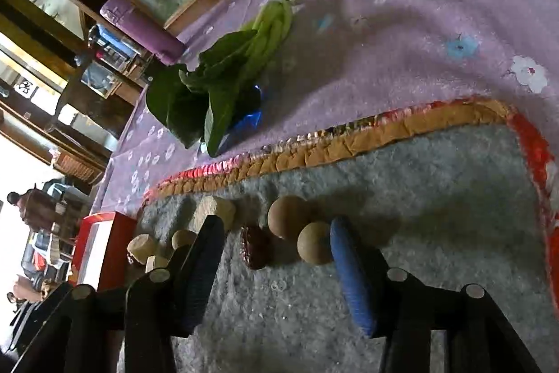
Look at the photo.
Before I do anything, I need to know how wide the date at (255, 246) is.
19mm
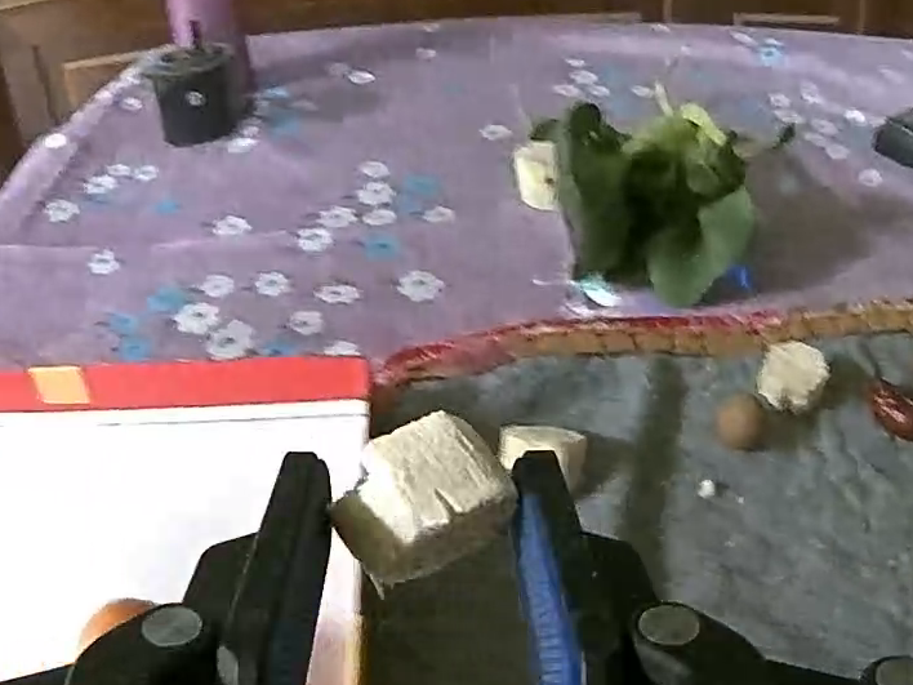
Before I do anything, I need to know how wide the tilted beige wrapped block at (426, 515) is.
25mm
